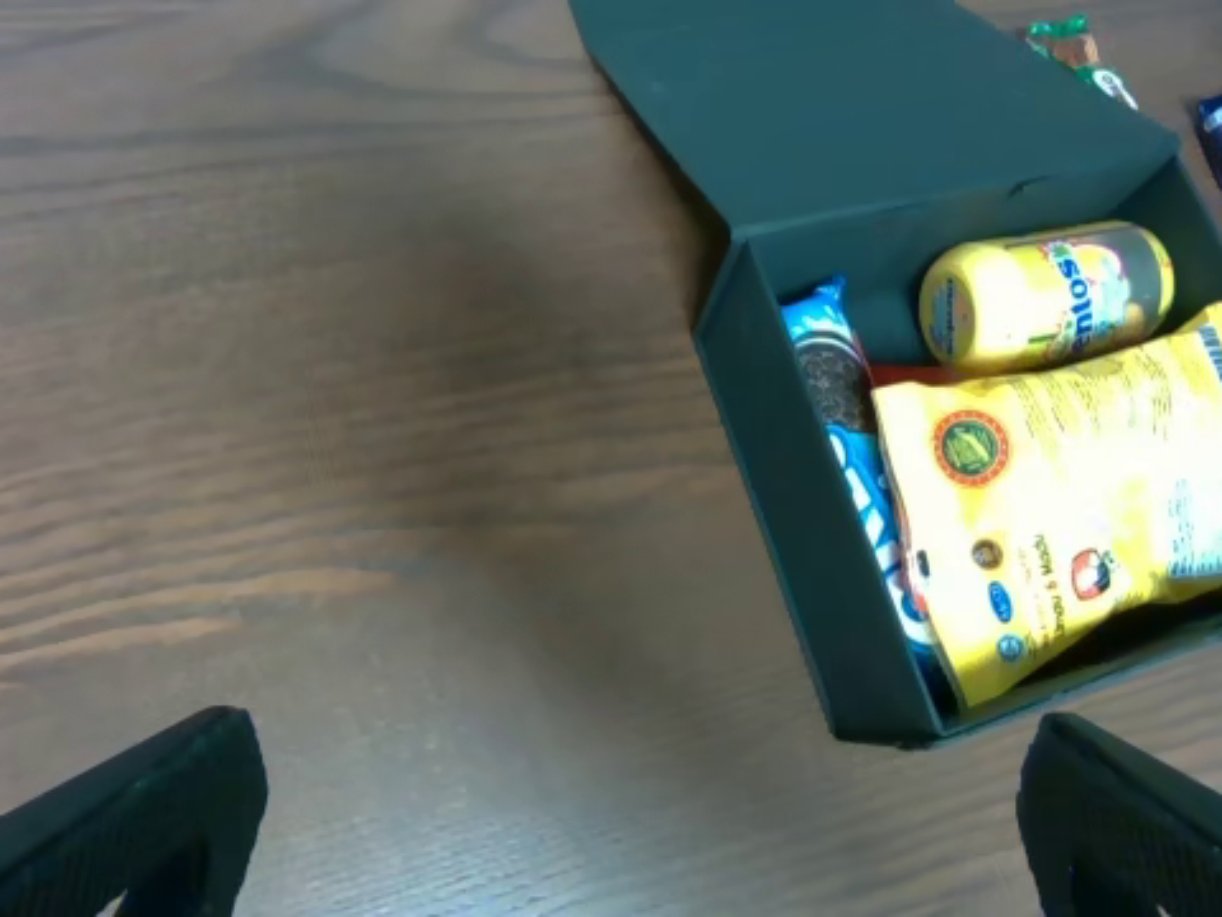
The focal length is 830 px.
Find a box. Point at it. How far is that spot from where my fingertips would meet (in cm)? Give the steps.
Where the fingertips would meet: pixel (628, 754), depth ≈ 9.5 cm
Box: pixel (874, 131), depth ≈ 34.4 cm
Ahead = object depth − fingertip depth = 34.4 − 9.5 = 24.9 cm
Right of the fingertips ≈ 10.0 cm
Down from the fingertips ≈ -17.2 cm
Distance = √(ahead² + right² + down²) = √(24.9² + 10.0² + (-17.2)²) = 31.9 cm
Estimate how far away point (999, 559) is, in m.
0.288
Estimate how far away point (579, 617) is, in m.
0.327
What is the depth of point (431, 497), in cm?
33.2
